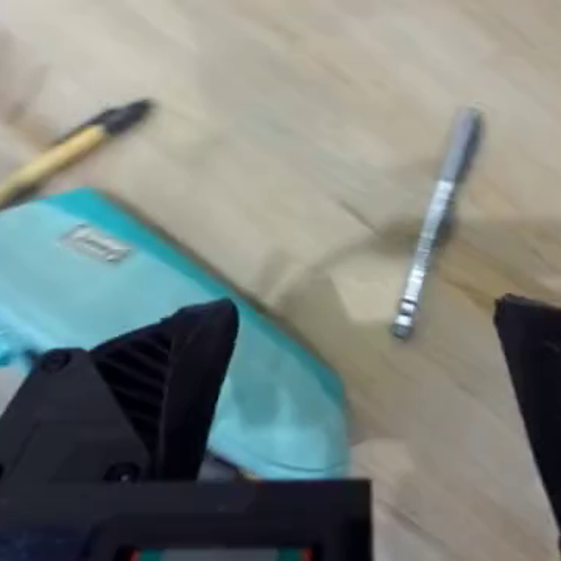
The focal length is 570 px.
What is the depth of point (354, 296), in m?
0.353
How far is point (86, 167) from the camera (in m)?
0.359
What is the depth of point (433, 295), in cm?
35.0
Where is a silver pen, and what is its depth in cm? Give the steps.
Location: (437, 222)
Edge pixels: (401, 336), (473, 107)
Size in the image = sqrt((473 - 401)^2 + (336 - 107)^2) = 240 px
True size: about 14.3 cm
Distance from the camera = focal length * true size / size in the image = 570 * 14.3 / 240 = 34.0 cm
